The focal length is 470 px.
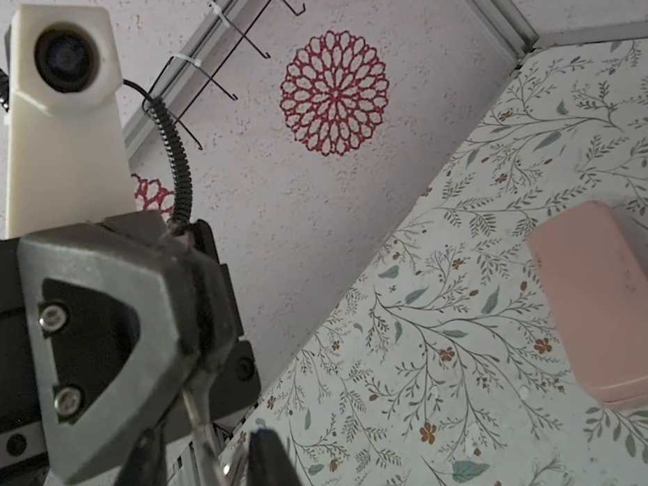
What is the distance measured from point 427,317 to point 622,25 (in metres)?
0.40

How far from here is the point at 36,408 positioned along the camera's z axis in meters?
0.13

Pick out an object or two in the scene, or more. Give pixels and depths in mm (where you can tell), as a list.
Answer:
- pink case (609, 310): 422 mm
- silver key (212, 462)

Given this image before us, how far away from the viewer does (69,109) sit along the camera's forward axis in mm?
143

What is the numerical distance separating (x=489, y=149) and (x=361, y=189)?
0.18 m

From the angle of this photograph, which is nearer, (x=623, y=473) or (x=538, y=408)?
(x=623, y=473)

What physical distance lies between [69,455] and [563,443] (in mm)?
400

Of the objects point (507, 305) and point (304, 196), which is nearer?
point (507, 305)

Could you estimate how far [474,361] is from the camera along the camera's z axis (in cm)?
51.3

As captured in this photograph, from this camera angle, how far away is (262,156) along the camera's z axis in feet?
2.25

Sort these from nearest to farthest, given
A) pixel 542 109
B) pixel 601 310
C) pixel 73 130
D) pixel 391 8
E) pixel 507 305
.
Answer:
1. pixel 73 130
2. pixel 601 310
3. pixel 507 305
4. pixel 542 109
5. pixel 391 8

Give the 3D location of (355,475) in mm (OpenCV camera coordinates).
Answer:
(24, 219, 528)

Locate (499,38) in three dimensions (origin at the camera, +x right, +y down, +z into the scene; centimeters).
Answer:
(25.6, -29.6, 77.4)

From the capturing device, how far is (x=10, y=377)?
0.13 meters

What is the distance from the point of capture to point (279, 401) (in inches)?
26.54

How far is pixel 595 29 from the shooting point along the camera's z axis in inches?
26.40

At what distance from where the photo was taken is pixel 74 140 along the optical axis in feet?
0.48

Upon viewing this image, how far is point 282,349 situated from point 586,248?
45.7cm
